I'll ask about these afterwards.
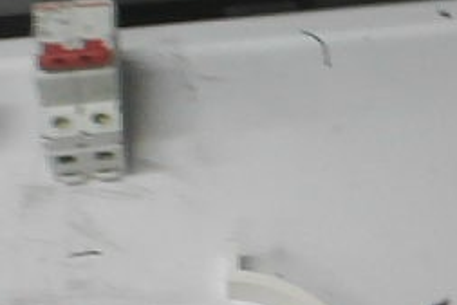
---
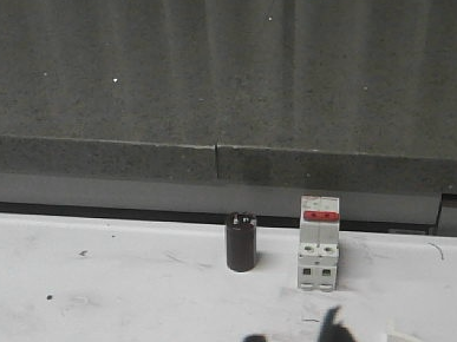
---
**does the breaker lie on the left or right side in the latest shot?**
right

